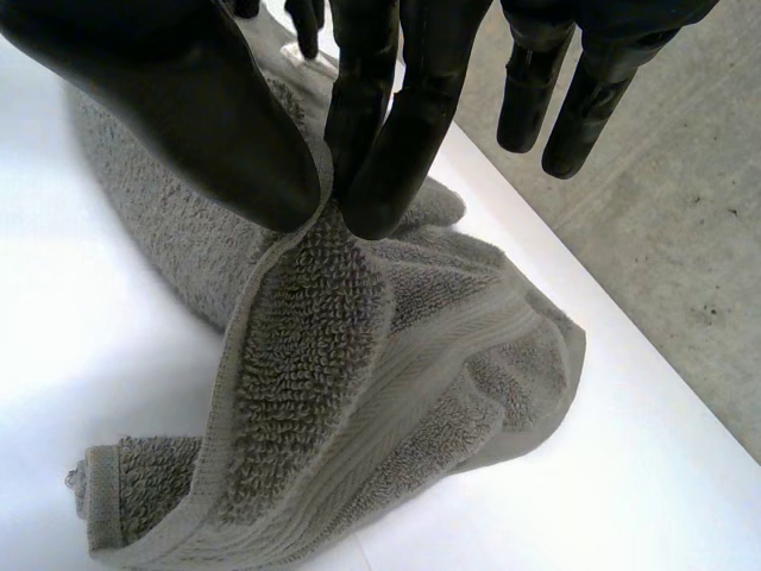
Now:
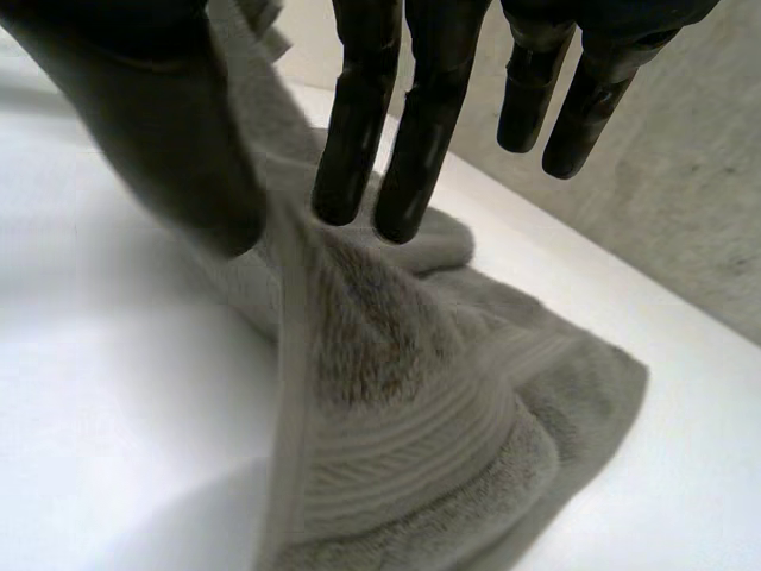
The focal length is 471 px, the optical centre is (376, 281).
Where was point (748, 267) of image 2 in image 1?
[720, 318]
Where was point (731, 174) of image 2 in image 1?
[734, 215]
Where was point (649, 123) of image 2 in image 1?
[666, 138]
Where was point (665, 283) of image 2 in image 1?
[630, 314]
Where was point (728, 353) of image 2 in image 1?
[672, 403]
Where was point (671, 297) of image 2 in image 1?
[632, 330]
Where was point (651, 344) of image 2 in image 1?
[596, 373]
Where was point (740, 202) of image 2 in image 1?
[733, 248]
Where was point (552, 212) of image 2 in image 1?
[537, 208]
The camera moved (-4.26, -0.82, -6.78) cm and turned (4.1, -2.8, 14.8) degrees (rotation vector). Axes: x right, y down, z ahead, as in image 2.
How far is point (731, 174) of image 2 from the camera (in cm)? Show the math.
Same point in image 1: (734, 215)
Lens distortion: small
With the camera's turn undone = (734, 215) rotated by (-4.1, 2.8, -14.8) degrees = (740, 153)
Disparity in y = 153 - 174 = -21 px
Pixels from centre = 153 - 281 = -128 px
Depth = (focal length * move down - pixels from centre * move ahead) / disparity = (471 * (-0.82) - (-128) * (-6.78)) / (-21) = (-386.22 - 867.84) / (-21) = -1254.06 / (-21) = 59.7 cm
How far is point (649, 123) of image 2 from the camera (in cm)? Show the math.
Same point in image 1: (666, 138)
Lens distortion: small
With the camera's turn undone = (666, 138) rotated by (-4.1, 2.8, -14.8) degrees = (648, 98)
Disparity in y = 98 - 123 = -25 px
Pixels from centre = 98 - 281 = -183 px
Depth = (focal length * move down - pixels from centre * move ahead) / disparity = (471 * (-0.82) - (-183) * (-6.78)) / (-25) = (-386.22 - 1240.74) / (-25) = -1626.96 / (-25) = 65.1 cm
